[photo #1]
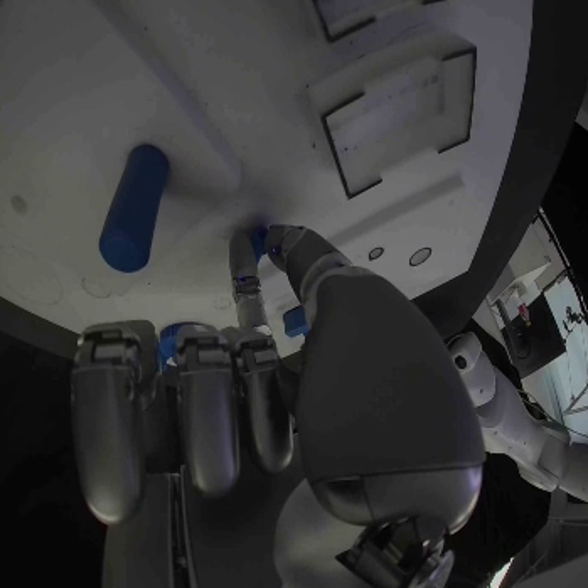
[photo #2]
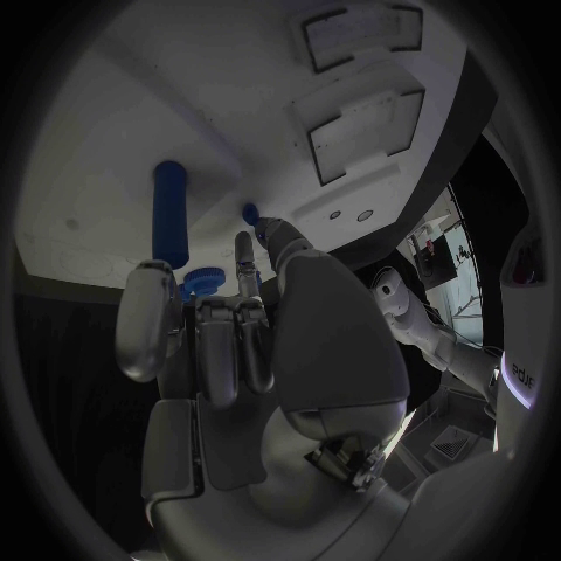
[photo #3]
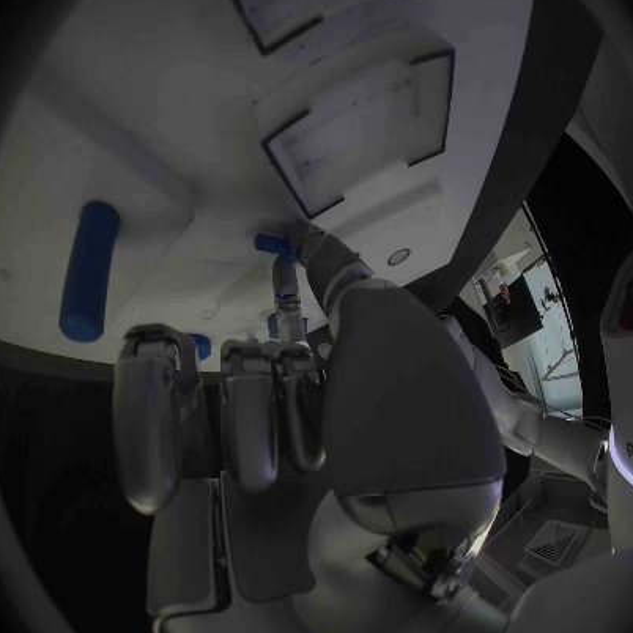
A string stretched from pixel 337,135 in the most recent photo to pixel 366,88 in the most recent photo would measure 2 centimeters.
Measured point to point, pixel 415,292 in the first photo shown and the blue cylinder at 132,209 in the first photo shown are 27 centimeters apart.
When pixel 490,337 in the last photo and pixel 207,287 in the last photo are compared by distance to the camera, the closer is pixel 207,287 in the last photo.
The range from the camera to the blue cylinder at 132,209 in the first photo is 6 centimeters.
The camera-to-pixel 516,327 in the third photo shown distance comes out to 114 centimeters.
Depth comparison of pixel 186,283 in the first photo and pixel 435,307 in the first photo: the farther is pixel 435,307 in the first photo.
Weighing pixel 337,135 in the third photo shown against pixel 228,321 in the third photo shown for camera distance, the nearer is pixel 337,135 in the third photo shown.
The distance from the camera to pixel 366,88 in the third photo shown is 6 centimeters.
